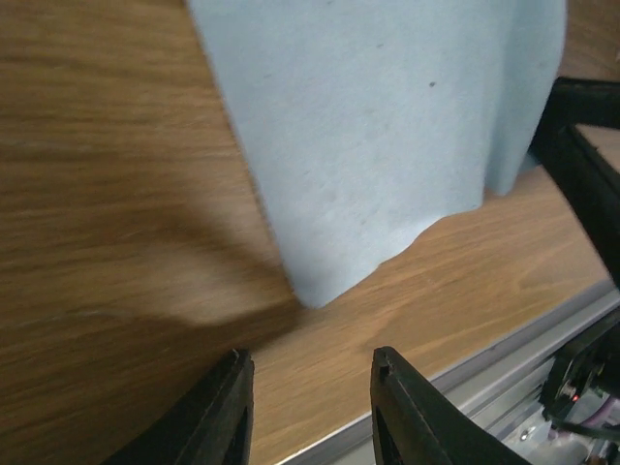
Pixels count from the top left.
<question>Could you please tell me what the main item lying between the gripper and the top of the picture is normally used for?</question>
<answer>A cloth like this is normally used for wiping or drying things.</answer>
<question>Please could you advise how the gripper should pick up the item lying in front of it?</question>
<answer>Gently pinch it near a corner.</answer>
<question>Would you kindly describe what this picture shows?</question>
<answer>A pale blue cloth lies on a brown wooden surface, with black gripper fingers at the bottom, another black device at the right and a silver metal rail along the surface's edge.</answer>
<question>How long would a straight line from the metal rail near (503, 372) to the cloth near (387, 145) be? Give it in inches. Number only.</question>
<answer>8.0</answer>
